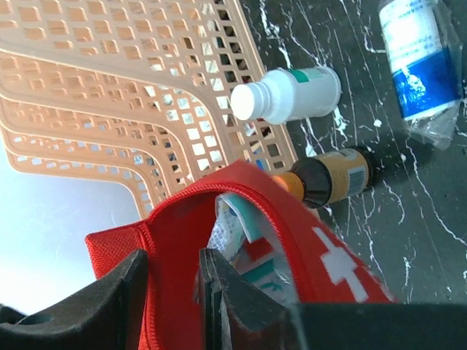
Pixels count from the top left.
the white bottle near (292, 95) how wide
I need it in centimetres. 4.2 centimetres
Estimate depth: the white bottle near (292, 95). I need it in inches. 11.3 inches
